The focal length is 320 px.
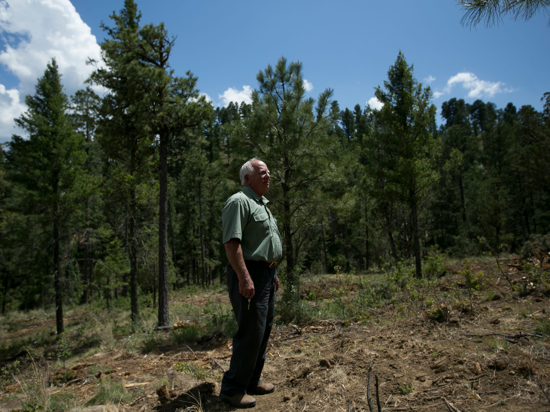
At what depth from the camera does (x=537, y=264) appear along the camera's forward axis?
7.78 m

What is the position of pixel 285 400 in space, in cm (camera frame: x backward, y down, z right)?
(-285, 172, 9)

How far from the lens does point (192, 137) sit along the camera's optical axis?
11158mm

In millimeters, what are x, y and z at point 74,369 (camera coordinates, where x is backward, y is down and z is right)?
(-5804, 2962, -3631)

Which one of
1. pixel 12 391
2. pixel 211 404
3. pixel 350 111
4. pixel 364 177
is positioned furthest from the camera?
pixel 350 111

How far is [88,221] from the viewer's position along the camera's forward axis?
1838 cm

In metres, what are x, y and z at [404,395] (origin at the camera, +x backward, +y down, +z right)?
(-2.58, 1.51, 1.03)

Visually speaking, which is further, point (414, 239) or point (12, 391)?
point (414, 239)

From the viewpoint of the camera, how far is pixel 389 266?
918 centimetres

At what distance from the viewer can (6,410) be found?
3.16m

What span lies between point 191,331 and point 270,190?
3810 mm

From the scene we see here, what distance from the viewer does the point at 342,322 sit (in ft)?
17.9

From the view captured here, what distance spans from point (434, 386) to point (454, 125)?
42524 millimetres

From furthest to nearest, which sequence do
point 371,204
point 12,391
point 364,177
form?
point 371,204, point 364,177, point 12,391

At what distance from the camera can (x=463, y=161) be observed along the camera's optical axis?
34.4 m

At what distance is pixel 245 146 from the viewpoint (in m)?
8.40

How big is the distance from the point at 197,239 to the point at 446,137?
30.0 metres

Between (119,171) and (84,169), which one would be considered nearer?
(119,171)

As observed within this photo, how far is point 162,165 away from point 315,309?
276 inches

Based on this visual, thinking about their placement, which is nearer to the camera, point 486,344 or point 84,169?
point 486,344

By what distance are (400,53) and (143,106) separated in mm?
9428

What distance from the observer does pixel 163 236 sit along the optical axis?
10.4 meters

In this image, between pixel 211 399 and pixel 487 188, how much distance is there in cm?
2985
